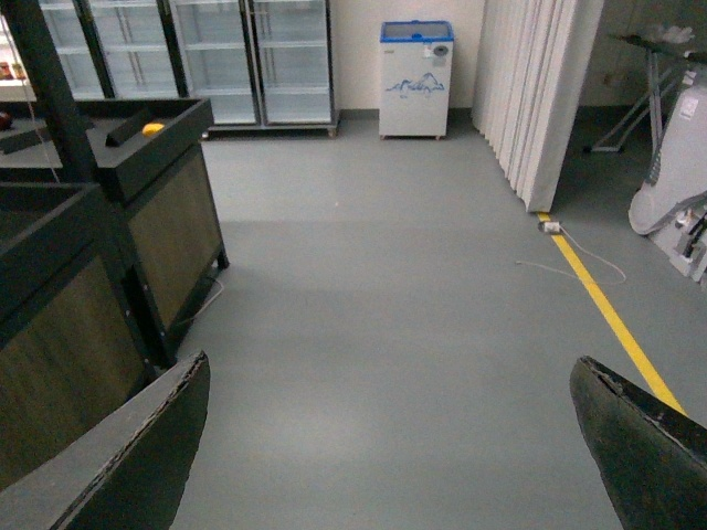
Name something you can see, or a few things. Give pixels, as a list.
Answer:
- blue-topped freezer (417, 77)
- small yellow fruit (152, 129)
- white folding screen (536, 99)

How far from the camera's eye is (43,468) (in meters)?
0.06

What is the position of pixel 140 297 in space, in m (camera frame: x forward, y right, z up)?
(1.182, -0.576, -0.074)

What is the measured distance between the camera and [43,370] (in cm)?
85.6

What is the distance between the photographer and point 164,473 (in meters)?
0.08

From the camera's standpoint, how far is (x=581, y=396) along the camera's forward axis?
0.314 ft

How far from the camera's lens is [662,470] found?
0.07 metres

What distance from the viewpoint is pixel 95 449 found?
0.224ft

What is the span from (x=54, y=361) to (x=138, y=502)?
1003mm

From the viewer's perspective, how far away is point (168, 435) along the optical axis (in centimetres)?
8.0

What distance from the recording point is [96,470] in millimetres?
64

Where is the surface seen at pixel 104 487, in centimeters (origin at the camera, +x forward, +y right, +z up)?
(6.4, -3.7, -3.2)
